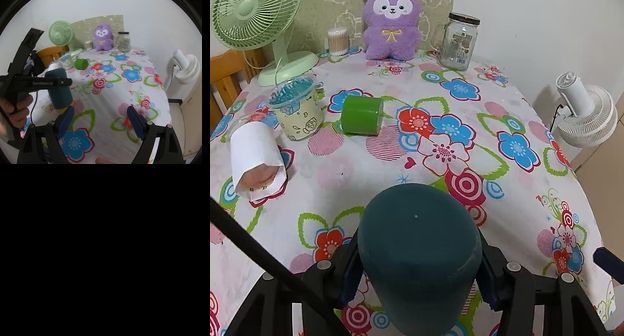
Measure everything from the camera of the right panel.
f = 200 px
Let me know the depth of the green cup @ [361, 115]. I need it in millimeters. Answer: Maybe 227 mm.
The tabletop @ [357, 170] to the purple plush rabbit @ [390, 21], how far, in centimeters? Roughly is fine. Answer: 36 cm or so.
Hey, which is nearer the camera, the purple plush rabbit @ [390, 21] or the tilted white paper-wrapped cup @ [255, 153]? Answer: The closer one is the tilted white paper-wrapped cup.
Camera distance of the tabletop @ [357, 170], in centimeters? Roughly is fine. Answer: It's 22 cm away.
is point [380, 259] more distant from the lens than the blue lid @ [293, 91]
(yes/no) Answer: no
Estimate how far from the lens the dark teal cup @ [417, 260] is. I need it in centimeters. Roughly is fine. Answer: Its depth is about 7 cm.
